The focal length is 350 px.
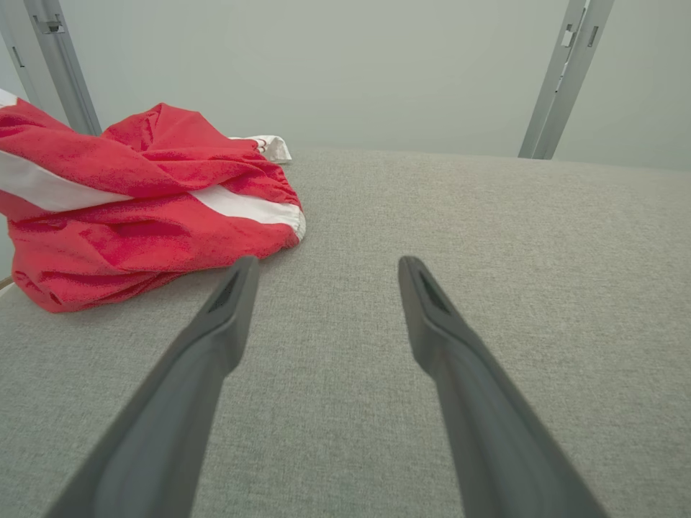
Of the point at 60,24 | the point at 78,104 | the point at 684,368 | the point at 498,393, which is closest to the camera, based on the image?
the point at 498,393

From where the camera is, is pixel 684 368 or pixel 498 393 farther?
pixel 684 368

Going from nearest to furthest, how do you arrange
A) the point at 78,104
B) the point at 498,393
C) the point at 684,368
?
1. the point at 498,393
2. the point at 684,368
3. the point at 78,104

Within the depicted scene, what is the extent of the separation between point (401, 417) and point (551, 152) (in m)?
0.797

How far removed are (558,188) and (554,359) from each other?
24.0 cm

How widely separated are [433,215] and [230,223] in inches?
7.38

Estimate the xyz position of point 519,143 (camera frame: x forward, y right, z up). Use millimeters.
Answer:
(781, 376, 251)

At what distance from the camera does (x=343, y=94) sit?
2.366 ft

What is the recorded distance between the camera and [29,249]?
0.209 meters

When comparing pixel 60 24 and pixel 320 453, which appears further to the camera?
pixel 60 24

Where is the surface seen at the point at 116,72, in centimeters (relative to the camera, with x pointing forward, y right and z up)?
(69.6, -49.0, 40.3)

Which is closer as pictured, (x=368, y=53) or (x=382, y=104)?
(x=368, y=53)

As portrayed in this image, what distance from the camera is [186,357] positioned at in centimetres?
6.8

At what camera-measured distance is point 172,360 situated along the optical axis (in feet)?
0.221

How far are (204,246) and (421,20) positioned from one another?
64.1 cm

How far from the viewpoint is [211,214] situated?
246 mm

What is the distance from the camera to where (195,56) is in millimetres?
680

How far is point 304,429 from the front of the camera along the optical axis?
0.188 metres

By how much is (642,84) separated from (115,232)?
0.930 metres

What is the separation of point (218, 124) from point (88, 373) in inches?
27.21

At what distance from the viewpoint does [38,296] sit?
232 millimetres

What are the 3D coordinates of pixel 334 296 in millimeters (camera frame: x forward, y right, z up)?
(252, -8, -27)

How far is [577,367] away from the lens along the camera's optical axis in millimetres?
220
